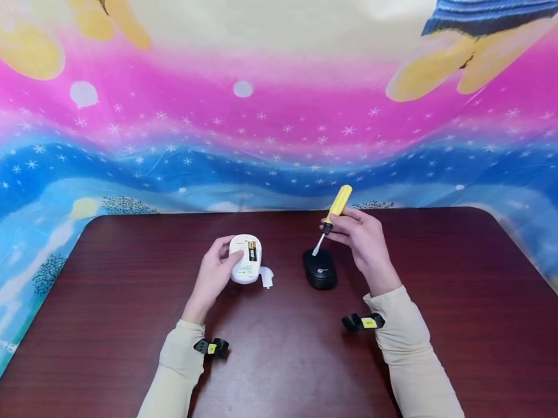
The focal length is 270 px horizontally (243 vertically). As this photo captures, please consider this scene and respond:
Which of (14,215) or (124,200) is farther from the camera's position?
(124,200)

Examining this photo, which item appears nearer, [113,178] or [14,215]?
[14,215]

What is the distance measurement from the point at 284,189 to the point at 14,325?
58.4cm

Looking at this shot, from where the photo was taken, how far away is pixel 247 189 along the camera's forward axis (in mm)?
636

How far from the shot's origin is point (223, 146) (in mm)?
491

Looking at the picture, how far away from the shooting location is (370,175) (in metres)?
0.59

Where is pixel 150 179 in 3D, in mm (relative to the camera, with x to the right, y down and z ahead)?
(-262, -68, 529)

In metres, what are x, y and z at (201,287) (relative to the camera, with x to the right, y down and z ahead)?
(-0.122, 0.139, 0.422)

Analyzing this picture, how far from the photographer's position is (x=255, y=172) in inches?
21.67

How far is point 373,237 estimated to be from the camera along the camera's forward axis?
1.465 ft

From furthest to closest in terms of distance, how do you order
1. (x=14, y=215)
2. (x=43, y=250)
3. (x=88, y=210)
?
(x=88, y=210) → (x=43, y=250) → (x=14, y=215)

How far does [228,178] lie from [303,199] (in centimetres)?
18.4

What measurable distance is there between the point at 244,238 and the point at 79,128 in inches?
13.47

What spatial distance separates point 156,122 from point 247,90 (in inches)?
7.94

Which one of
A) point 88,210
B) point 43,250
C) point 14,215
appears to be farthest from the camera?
point 88,210

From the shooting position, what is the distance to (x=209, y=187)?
612 millimetres

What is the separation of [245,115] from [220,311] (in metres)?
0.40

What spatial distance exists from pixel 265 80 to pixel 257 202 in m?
0.36

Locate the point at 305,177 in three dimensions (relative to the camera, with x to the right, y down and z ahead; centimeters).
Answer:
(5.0, -6.9, 55.2)

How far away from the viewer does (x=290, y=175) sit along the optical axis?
1.779 ft

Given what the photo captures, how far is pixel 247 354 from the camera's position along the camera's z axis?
0.47m

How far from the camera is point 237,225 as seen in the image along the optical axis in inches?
27.11

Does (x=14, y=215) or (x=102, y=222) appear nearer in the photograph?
(x=14, y=215)
